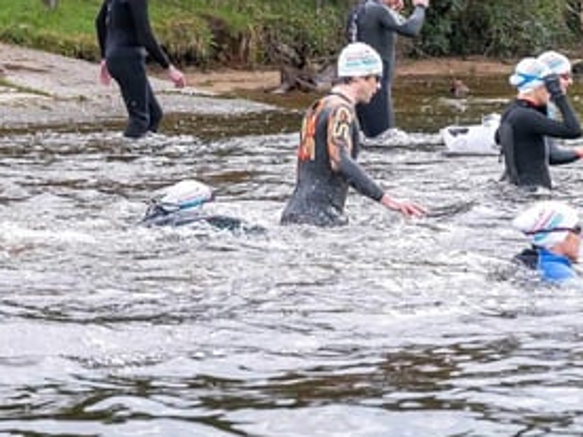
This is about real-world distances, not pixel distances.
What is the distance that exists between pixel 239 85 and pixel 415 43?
25.1 ft

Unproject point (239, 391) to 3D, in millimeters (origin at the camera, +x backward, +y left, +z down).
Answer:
(-9879, 259, 872)

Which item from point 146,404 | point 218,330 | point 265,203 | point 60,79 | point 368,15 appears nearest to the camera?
point 146,404

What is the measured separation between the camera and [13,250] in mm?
14520

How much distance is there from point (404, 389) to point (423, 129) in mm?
16460

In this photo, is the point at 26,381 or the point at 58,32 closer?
the point at 26,381

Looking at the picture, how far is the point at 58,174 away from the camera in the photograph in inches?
776

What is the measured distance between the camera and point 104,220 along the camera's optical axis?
16183 millimetres

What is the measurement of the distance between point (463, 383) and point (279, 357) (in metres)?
1.18

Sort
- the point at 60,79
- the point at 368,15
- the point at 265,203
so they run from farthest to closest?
the point at 60,79 > the point at 368,15 > the point at 265,203

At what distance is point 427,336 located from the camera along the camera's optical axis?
37.1 feet

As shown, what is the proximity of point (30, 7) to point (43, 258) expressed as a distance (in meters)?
20.0

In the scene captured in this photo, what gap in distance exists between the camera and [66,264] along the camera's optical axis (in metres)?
14.0

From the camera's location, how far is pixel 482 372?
1025 centimetres

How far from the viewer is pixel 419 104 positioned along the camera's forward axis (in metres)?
30.6

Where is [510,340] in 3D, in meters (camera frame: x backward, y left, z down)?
(-11.16, -1.26, 0.70)

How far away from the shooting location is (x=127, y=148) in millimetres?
22311

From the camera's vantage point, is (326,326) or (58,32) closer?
(326,326)

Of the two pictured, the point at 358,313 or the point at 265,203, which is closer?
the point at 358,313

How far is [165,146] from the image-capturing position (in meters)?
22.8

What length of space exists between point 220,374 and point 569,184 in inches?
376

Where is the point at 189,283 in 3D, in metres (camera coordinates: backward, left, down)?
(-13.18, 0.69, 0.44)

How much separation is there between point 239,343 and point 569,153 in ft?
27.1
